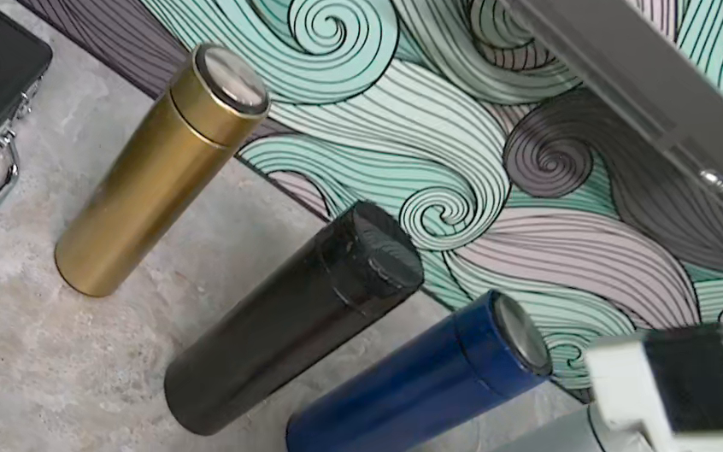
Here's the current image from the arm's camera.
range to the spot at pixel (265,419): 21 inches.
the spot at pixel (680,99) distance to camera: 22 inches.
farther item, the spot at pixel (189,162) vs the spot at pixel (383,0): The spot at pixel (383,0).
the spot at pixel (94,347) distance from viewpoint: 17 inches.
